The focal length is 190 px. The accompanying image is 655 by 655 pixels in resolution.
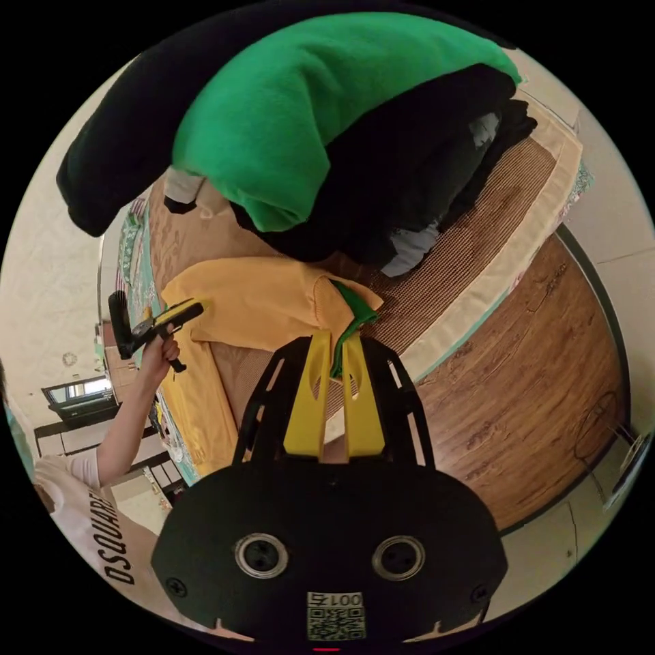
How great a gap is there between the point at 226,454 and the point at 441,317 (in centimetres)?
56.6

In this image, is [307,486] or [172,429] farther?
[172,429]

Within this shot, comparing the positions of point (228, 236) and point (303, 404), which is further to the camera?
point (228, 236)

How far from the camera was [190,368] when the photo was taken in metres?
0.466

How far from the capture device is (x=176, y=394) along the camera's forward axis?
57.8 cm

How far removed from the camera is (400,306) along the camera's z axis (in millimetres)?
207

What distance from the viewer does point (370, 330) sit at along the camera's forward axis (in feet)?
0.735

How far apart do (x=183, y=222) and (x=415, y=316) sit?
0.749 metres

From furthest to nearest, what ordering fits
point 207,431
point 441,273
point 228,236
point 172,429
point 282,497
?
point 172,429
point 207,431
point 228,236
point 441,273
point 282,497

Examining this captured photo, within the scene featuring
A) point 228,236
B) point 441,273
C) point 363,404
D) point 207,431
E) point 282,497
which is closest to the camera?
point 282,497

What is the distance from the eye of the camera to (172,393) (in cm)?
60.0

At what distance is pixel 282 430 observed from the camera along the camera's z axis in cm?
6.5

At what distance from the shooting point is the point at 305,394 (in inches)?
3.06

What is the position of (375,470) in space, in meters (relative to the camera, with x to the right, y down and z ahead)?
(0.014, 0.040, 0.047)

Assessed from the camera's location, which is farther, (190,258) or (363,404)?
(190,258)

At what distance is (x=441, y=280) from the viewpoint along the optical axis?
0.182 meters

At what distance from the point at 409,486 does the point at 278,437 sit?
47 mm

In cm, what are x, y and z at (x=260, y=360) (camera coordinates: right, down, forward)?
(-12.5, 4.8, 33.2)

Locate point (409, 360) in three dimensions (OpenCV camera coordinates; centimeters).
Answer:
(9.3, 3.1, 21.0)

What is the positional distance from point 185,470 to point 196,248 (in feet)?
4.211

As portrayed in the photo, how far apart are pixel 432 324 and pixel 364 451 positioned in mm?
177

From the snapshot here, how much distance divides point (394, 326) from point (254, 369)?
267 mm

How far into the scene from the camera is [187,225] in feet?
1.491
